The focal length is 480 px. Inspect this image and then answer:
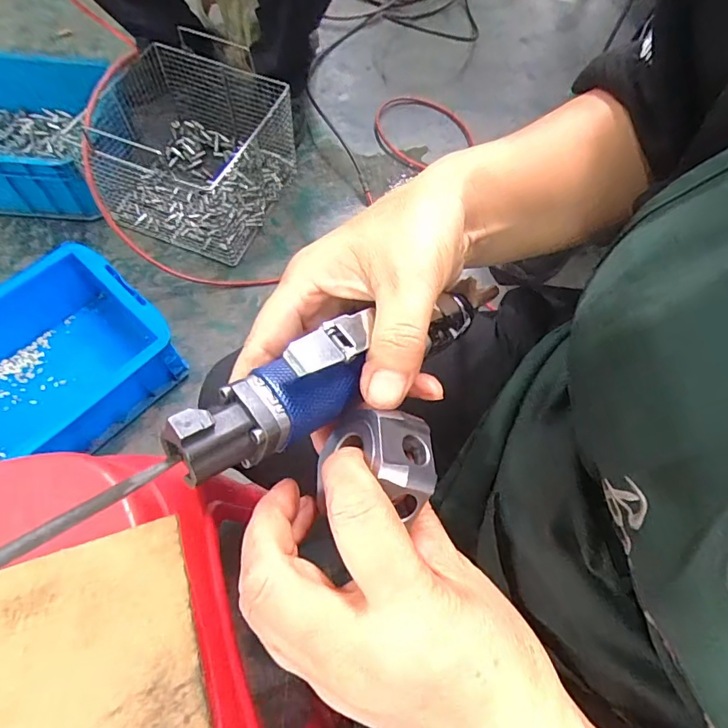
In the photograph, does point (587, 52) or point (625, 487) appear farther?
point (587, 52)

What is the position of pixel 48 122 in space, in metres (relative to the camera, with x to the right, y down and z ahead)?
(-0.722, -0.552, 1.090)

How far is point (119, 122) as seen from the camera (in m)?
0.930

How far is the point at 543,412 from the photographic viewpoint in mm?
338

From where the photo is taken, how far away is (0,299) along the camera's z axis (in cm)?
81.5

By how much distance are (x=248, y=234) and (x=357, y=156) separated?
32.5cm

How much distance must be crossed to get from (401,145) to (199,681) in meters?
1.140

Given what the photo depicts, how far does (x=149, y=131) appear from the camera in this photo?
1089 millimetres

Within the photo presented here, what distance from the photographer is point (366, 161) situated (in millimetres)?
1085

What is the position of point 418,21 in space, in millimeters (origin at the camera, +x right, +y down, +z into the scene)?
(155, -972, 1353)

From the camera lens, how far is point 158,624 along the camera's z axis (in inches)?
10.07

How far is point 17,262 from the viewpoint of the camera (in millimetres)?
970

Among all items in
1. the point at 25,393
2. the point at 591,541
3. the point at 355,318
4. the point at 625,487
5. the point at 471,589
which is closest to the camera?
the point at 471,589

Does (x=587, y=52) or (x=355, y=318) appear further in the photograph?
(x=587, y=52)

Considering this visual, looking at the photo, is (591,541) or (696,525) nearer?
(696,525)

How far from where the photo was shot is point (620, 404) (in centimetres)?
21.3

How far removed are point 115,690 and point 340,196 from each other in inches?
39.42

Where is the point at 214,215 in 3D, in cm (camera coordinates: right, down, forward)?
(-31.9, -31.6, 101.5)

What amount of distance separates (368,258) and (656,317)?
0.389 feet

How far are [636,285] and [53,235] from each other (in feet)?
3.621

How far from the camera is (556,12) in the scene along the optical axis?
1.452m

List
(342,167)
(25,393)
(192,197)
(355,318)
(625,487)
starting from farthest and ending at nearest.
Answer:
(342,167)
(192,197)
(25,393)
(625,487)
(355,318)

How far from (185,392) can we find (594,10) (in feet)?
5.404
